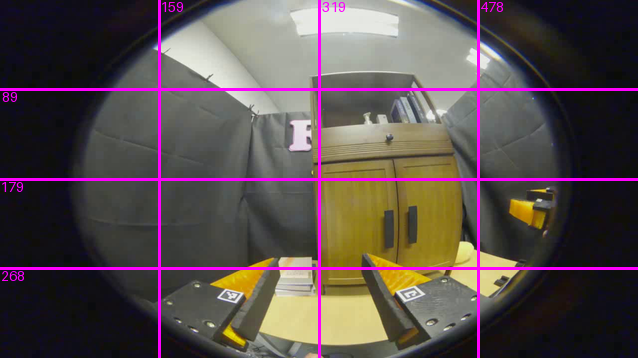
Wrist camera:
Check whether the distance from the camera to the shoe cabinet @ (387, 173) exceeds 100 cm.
No
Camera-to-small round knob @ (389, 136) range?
49.0 cm
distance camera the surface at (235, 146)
114.1 cm
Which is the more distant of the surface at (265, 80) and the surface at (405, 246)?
The surface at (265, 80)
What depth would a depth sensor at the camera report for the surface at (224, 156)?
101.9 cm
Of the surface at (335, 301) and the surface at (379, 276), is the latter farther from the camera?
No
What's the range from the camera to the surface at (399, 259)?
41.6 cm
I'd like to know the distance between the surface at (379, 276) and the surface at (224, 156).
121.3 cm
